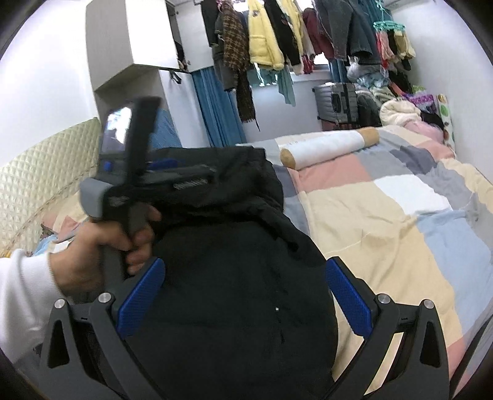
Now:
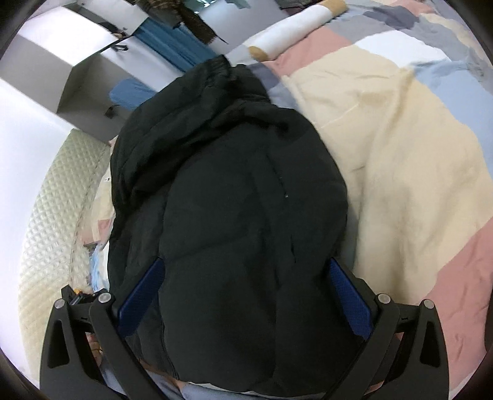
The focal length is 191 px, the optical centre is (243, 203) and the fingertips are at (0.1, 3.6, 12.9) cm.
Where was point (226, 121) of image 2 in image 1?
[240, 212]
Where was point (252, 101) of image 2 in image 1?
[270, 205]
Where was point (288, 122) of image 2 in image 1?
[300, 245]
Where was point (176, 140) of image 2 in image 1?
[185, 204]
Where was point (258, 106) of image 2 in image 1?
[277, 215]
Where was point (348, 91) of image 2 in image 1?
[354, 227]
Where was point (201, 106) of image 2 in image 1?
[224, 187]
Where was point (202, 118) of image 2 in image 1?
[219, 198]
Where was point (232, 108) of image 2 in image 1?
[253, 204]
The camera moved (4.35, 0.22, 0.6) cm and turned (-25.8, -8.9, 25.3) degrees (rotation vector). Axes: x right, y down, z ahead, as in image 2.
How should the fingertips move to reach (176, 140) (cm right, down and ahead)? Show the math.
Match in image 1: (185, 204)
Lens distortion: too large to triangulate
Estimated depth ≈ 29.4 cm
Right of the camera ≈ -11.4 cm
Down from the camera ≈ -10.6 cm
From the fingertips = (right, down, depth) - fingertips = (-11.4, -10.6, 29.4) - (0.1, 3.6, 12.9) = (-11.5, -14.2, 16.5) cm
Between the fingers? no
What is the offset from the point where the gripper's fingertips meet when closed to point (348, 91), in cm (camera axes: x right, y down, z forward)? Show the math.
Match in image 1: (354, 227)
Lens distortion: too large to triangulate
Estimated depth ≈ 20.9 cm
Right of the camera ≈ 15.1 cm
Down from the camera ≈ -16.1 cm
From the fingertips = (right, down, depth) - fingertips = (15.1, -16.1, 20.9) - (0.1, 3.6, 12.9) = (15.0, -19.7, 8.0) cm
Between the fingers? no
